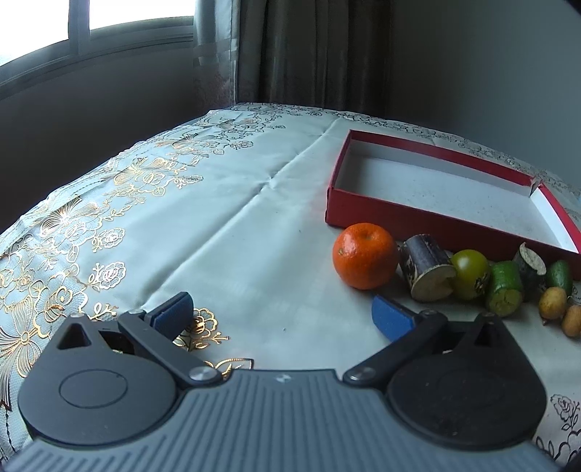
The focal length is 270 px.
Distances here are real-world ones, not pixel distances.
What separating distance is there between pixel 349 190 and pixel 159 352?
24.6 centimetres

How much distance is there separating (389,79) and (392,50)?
6.24 inches

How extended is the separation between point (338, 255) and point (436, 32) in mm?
1305

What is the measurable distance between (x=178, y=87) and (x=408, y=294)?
85.6 centimetres

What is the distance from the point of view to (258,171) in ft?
1.030

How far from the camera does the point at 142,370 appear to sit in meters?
0.057

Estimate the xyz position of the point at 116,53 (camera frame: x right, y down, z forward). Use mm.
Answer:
(-486, -516, 549)

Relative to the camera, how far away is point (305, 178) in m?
0.299

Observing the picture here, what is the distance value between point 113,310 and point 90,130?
735mm

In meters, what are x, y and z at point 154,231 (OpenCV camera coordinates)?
(-0.112, 0.001, 0.217)

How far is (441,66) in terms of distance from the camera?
0.903 meters

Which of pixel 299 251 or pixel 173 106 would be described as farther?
pixel 173 106

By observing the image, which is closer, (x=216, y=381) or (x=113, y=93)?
(x=216, y=381)

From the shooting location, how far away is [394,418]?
0.143 feet

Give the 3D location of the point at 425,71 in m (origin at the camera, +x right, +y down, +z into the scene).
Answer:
(0.661, -0.736, 0.969)

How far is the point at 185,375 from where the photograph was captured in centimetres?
6.0

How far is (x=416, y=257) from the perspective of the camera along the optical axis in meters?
0.160

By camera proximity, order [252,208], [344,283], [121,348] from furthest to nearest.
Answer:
[252,208] → [344,283] → [121,348]

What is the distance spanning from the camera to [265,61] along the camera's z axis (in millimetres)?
682

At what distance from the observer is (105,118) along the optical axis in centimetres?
62.2

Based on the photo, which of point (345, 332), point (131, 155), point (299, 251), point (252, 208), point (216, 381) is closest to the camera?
point (216, 381)

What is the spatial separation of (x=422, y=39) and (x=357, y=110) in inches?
19.95

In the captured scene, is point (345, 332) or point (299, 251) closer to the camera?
point (345, 332)
